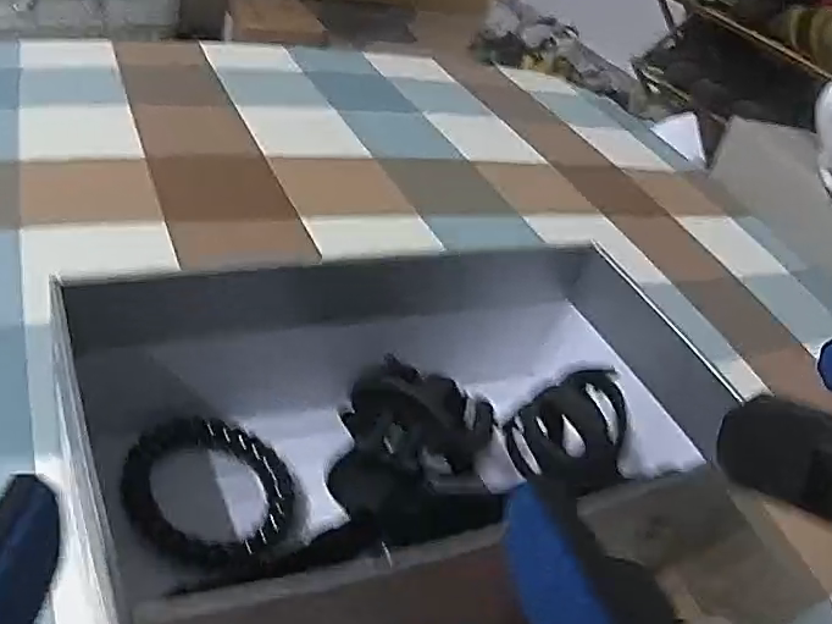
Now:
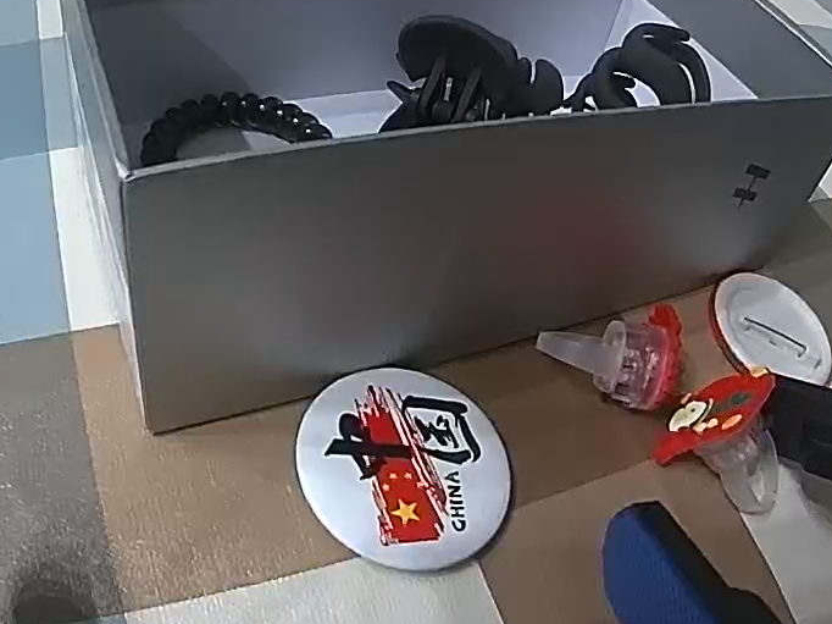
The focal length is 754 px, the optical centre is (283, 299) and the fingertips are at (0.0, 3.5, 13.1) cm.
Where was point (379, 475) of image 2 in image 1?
out of view
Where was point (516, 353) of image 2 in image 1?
out of view
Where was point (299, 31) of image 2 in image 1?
[262, 360]
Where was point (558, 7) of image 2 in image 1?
[499, 331]
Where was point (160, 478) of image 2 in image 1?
out of view
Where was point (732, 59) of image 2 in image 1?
[654, 381]
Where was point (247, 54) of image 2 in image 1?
[213, 381]
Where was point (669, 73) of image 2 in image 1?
[592, 413]
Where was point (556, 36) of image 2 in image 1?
[496, 357]
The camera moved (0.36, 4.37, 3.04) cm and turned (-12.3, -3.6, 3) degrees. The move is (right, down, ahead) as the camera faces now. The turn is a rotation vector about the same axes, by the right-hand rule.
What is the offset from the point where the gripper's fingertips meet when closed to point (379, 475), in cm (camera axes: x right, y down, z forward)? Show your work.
In image 1: out of view, so can't triangulate
Estimated depth ≈ 13.2 cm
Right of the camera = (x - centre x) · depth / focal length = (379 - 283) · 13.2 / 754 = 1.7 cm
Down from the camera = (y - centre y) · depth / focal length = (475 - 299) · 13.2 / 754 = 3.1 cm
From the fingertips = (right, down, depth) - fingertips = (1.7, 3.1, 13.2) - (0.0, 3.5, 13.1) = (1.7, -0.4, 0.1) cm
Would the fingertips close on that exact spot? yes
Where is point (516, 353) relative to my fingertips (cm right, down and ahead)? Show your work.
In image 1: out of view, so can't triangulate
Estimated depth ≈ 16.2 cm
Right of the camera ≈ 5.2 cm
Down from the camera ≈ 1.2 cm
From the fingertips = (right, down, depth) - fingertips = (5.2, 1.2, 16.2) - (0.0, 3.5, 13.1) = (5.2, -2.3, 3.1) cm
Would the fingertips close on that exact spot? no
